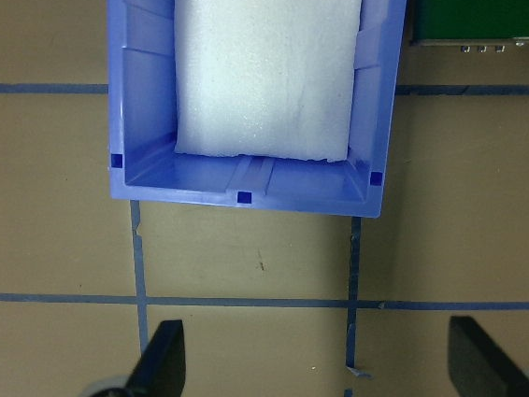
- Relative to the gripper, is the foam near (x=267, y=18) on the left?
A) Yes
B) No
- A
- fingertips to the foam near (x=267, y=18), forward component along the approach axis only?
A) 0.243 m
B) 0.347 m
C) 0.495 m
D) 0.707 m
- A
